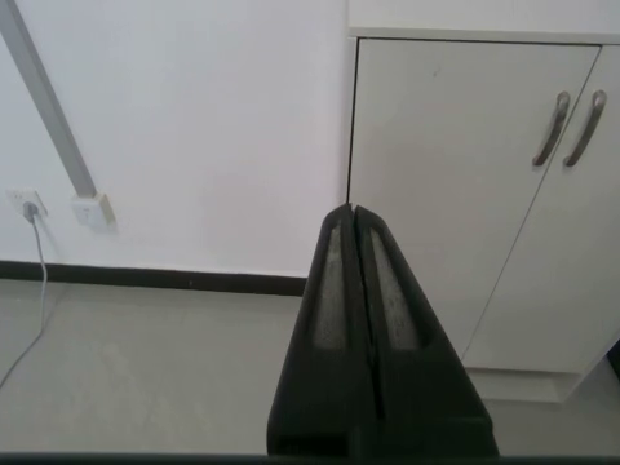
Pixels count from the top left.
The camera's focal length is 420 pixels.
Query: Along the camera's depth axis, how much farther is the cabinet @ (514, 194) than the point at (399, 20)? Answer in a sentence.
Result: Along the depth axis, the cabinet @ (514, 194) lies beyond the point at (399, 20) by 12.4 centimeters.
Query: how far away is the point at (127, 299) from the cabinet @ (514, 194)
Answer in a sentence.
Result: distance from the cabinet @ (514, 194) to the point at (127, 299) is roughly 92.9 centimeters
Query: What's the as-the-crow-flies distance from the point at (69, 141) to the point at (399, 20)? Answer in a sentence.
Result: distance from the point at (69, 141) to the point at (399, 20) is roughly 68.3 centimeters
